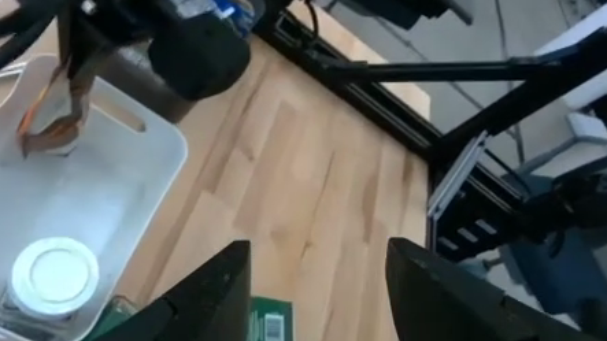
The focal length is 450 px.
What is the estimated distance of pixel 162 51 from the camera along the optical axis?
250mm

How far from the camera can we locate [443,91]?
9.333ft

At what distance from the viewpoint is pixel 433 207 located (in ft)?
2.23

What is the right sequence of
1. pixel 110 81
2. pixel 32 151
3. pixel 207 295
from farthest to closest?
pixel 110 81 → pixel 32 151 → pixel 207 295

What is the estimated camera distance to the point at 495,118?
661 millimetres

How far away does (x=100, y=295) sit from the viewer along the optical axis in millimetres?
273

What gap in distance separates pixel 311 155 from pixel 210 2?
0.744 feet

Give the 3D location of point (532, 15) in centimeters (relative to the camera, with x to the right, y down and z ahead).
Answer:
(238.7, -162.0, 477.5)

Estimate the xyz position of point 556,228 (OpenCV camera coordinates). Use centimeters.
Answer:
(44.4, 10.1, 79.7)

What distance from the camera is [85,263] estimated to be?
9.73 inches

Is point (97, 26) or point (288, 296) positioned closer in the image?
point (97, 26)

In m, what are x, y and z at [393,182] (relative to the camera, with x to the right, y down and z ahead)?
(0.132, 0.018, 0.661)

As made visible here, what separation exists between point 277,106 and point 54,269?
393 mm

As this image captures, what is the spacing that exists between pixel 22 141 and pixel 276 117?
312mm

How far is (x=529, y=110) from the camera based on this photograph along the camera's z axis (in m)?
0.63

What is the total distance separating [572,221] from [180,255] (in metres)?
0.68

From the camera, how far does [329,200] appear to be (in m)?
0.56

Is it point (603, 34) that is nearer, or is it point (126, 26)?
point (126, 26)

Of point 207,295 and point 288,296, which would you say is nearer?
point 207,295

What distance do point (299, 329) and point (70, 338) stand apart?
241 mm

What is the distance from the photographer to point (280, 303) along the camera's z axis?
1.345 feet

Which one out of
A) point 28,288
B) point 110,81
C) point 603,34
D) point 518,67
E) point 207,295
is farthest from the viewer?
point 518,67

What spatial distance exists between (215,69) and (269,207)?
10.38 inches
